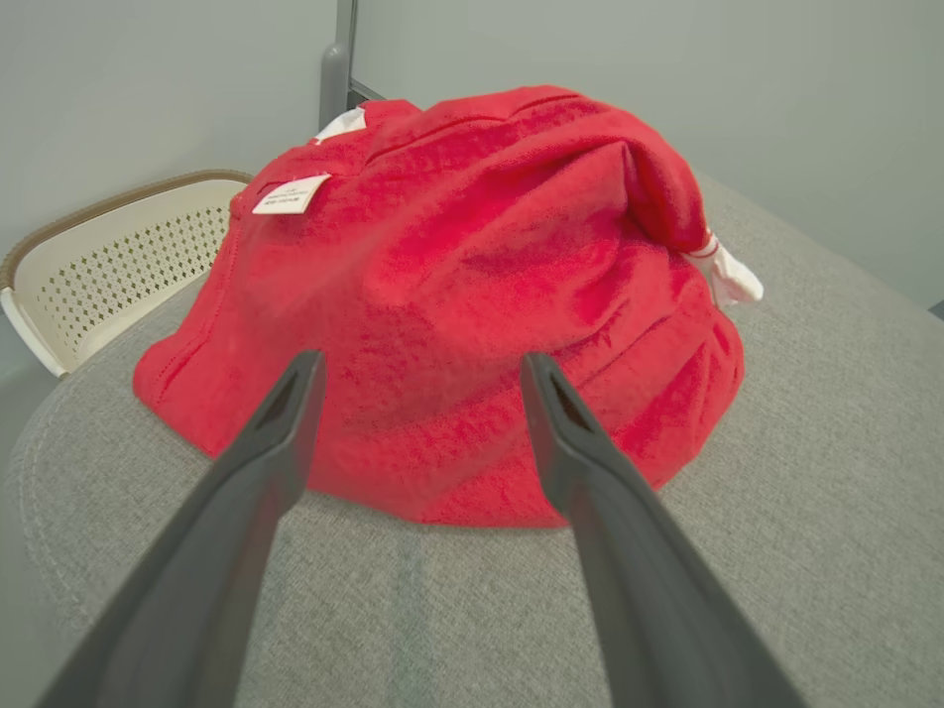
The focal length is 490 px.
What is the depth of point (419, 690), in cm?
16.1
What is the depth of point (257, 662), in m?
0.16
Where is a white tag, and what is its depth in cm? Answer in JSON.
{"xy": [288, 199], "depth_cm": 20.8}
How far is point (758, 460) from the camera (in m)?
0.22
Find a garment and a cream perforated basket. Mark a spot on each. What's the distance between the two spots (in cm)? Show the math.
Garment: pixel (495, 231), depth ~ 13.8 cm
Cream perforated basket: pixel (102, 264), depth ~ 54.6 cm
Gap across the image ~ 37.2 cm
Depth gap = 54.6 - 13.8 = 40.8 cm
Total distance = sqrt(gap across the image**2 + depth gap**2) = sqrt(37.2**2 + 40.8**2) = 55.2 cm
